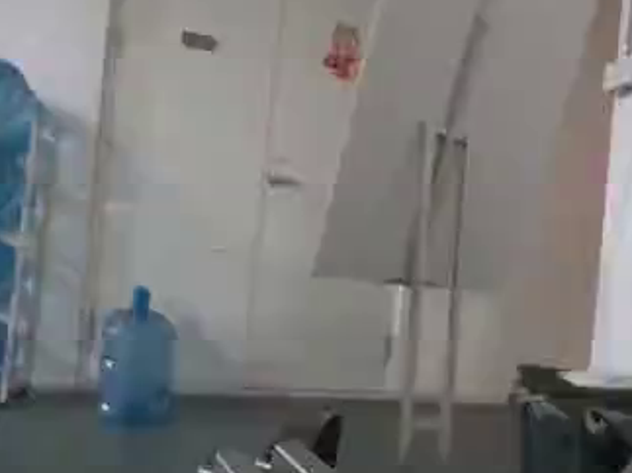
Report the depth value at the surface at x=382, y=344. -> 310.9 centimeters
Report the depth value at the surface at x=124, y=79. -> 305.5 centimeters
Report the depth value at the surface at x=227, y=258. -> 309.3 centimeters
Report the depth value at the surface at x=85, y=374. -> 301.7 centimeters
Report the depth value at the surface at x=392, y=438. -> 245.2 centimeters
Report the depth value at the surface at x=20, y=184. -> 277.6 centimeters
